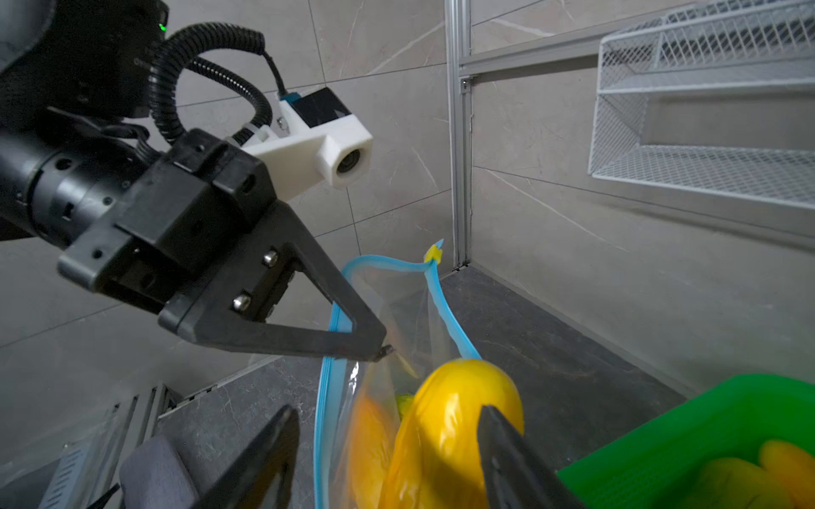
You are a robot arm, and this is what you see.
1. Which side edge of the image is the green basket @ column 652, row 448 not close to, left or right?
left
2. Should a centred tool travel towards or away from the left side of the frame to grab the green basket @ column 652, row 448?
away from
